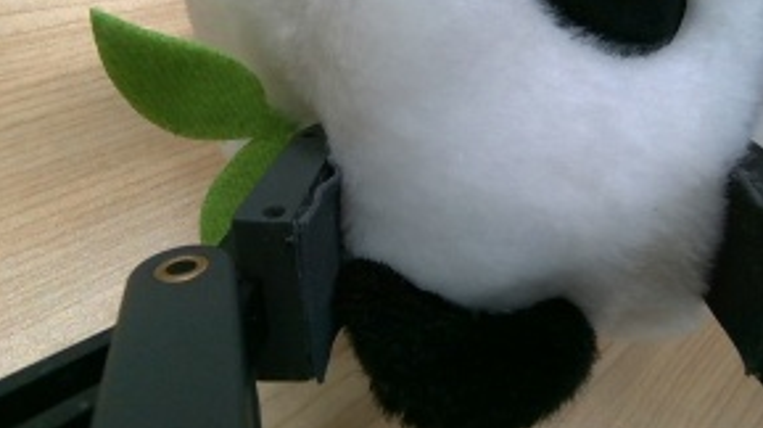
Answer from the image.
Does the black-and-white panda plush sit sideways between the green felt leaf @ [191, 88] and the image's left edge?
no
To make the black-and-white panda plush bump the green felt leaf by a sideways shove, should the shove go rightward or leftward, as the camera sees it?
leftward
